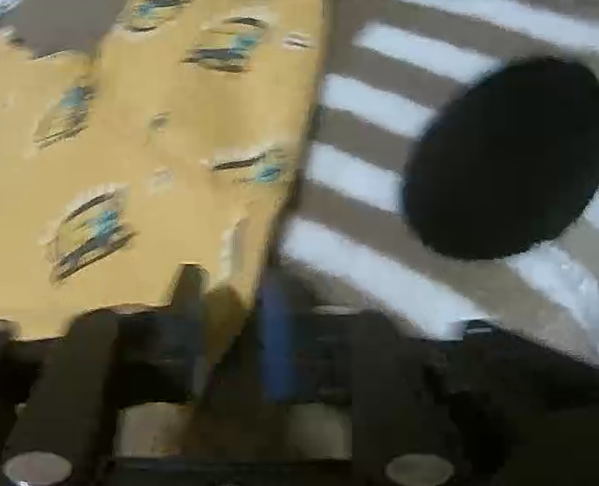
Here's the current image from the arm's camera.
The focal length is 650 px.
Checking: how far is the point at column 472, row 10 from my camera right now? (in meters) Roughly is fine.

0.19 m

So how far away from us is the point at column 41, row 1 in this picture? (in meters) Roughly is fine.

0.37 m

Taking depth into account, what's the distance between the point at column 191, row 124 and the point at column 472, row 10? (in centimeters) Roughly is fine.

10 cm

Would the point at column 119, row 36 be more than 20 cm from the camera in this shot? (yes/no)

Yes

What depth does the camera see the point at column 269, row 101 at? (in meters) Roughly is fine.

0.21 m

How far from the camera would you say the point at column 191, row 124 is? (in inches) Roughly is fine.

8 in

